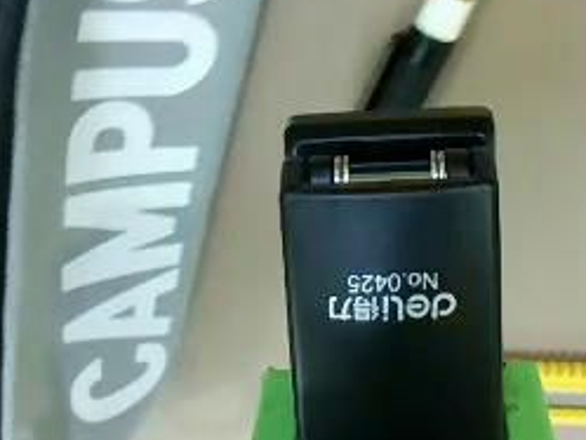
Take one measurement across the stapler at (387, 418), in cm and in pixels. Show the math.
True size ≈ 2.9 cm
Edge pixels: (297, 422), (503, 414)
Apparent size = √((503 − 297)² + (422 − 414)²) = 206 px
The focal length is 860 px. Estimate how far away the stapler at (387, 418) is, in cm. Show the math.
Depth = focal length × true size ÷ apparent size = 860 × 2.9 ÷ 206 = 12.1 cm
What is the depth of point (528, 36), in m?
0.220
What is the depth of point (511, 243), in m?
0.250
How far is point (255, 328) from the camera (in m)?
0.277
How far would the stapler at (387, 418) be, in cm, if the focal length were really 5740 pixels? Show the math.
Depth = focal length × true size ÷ apparent size = 5740 × 2.9 ÷ 206 = 80.8 cm
